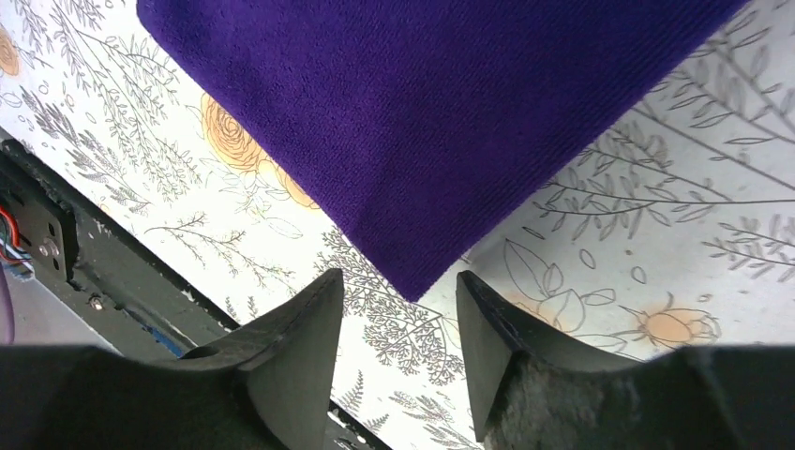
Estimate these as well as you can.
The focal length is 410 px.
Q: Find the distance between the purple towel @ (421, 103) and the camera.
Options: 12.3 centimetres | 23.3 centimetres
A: 12.3 centimetres
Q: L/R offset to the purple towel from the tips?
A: 0.7 centimetres to the right
